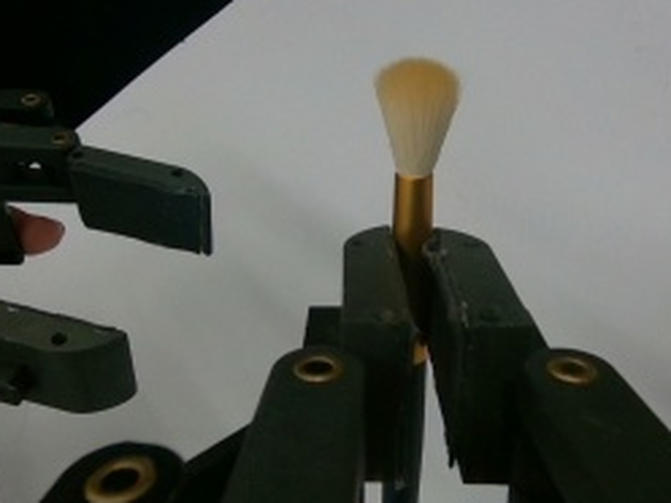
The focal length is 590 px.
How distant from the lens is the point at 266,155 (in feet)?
1.20

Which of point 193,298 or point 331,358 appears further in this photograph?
point 193,298

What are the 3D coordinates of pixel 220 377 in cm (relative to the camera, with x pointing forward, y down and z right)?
(28.4, 6.0, -5.4)

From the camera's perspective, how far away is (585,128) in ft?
0.92

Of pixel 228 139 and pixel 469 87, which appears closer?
pixel 469 87

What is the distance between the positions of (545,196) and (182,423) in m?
0.20

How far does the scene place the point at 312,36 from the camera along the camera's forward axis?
0.42 metres

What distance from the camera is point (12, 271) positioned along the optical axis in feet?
1.33

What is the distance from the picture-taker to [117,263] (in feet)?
1.19

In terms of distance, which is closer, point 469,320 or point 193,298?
point 469,320

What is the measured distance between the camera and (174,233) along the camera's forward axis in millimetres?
164

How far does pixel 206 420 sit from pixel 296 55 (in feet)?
0.86

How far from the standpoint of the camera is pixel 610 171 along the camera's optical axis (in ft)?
0.85

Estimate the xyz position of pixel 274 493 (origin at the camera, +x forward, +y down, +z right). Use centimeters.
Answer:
(5.3, 2.1, -0.5)

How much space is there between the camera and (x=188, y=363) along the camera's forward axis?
297mm

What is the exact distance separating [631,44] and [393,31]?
15.2 cm

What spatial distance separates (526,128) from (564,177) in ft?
0.13
